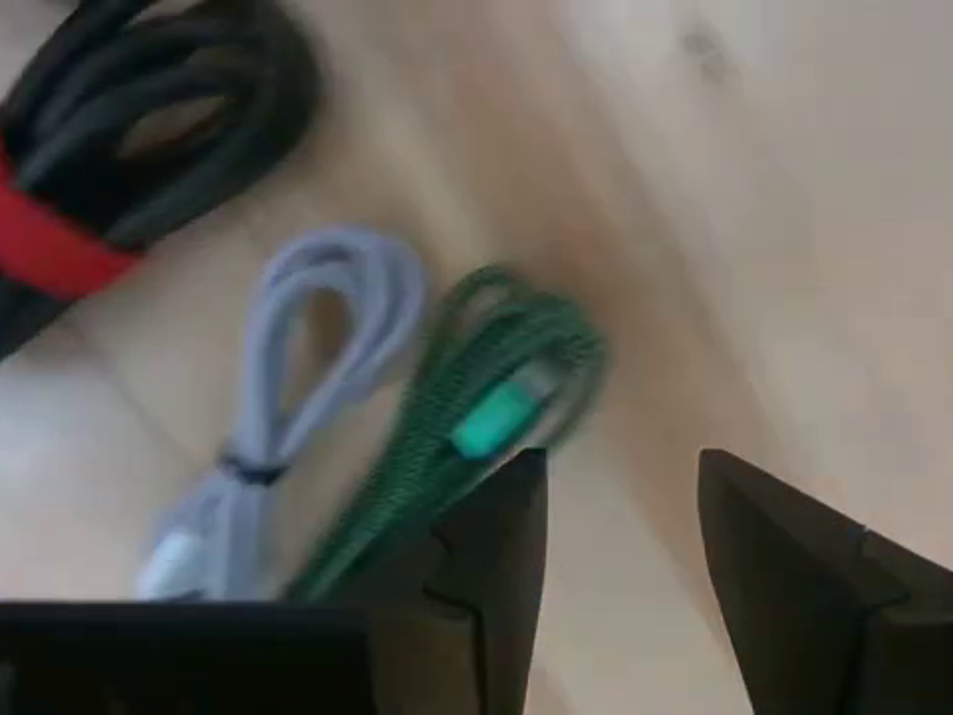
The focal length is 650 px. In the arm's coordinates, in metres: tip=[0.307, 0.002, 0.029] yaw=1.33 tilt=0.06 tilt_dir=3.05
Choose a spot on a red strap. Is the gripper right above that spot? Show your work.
Red strap: at (30, 241)
Where the gripper would land: (611, 381)
Offset right in the picture ≈ -0.111 m
Offset up in the picture ≈ 0.036 m
Picture right, in the arm's axes = (cos(yaw), sin(yaw)) = (cos(1.33), sin(1.33)) = (0.238, 0.971)
Picture up, in the arm's axes = (-sin(yaw), cos(yaw)) = (-0.971, 0.238)
Move = offset right × picture right + offset up × picture up = -0.111 × (0.238, 0.971) + 0.036 × (-0.971, 0.238) = (-0.061, -0.099) m
New position = tip + move = (0.307, 0.002) + (-0.061, -0.099) = (0.246, -0.097) m
Distance to move = √((-0.061)² + (-0.099)²) = 0.116 m
Lined up (within 0.02 m)? 0.116 ≥ 0.02, so no
